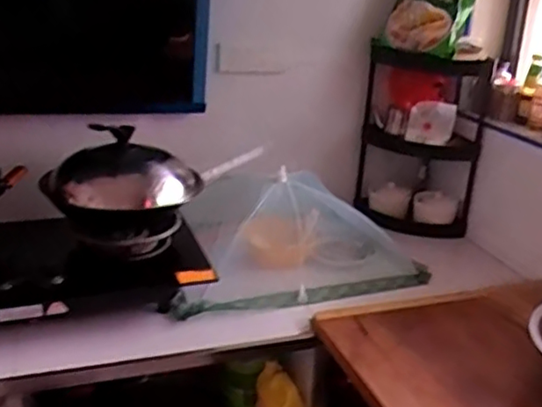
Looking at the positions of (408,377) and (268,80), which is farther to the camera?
(268,80)

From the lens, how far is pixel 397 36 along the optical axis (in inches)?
64.60

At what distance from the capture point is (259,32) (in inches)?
64.11

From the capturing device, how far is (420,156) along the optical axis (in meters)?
1.831

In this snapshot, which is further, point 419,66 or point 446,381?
point 419,66

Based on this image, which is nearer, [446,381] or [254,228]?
[446,381]

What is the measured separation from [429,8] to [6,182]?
3.526ft

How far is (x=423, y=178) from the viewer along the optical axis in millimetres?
1860

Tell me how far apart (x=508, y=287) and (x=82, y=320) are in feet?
3.210

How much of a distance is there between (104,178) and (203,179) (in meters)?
0.230

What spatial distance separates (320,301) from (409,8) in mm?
773

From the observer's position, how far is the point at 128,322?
52.05 inches

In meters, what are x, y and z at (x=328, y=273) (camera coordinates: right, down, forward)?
(0.133, 0.164, 1.467)

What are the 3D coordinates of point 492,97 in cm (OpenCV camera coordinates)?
(58.2, -28.0, 165.9)

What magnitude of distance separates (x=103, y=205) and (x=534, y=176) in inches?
43.25

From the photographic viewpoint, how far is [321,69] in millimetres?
1843

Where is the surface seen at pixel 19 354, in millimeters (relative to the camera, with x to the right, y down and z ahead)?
(-494, 297, 1235)

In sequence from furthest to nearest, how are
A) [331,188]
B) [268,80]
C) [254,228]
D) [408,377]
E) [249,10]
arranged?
1. [331,188]
2. [268,80]
3. [249,10]
4. [254,228]
5. [408,377]

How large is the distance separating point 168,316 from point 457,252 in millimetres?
807

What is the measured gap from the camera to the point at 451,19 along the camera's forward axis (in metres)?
1.593

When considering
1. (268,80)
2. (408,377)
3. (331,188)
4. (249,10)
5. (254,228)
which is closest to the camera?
(408,377)

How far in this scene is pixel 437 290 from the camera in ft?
4.892

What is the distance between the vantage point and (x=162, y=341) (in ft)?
4.305
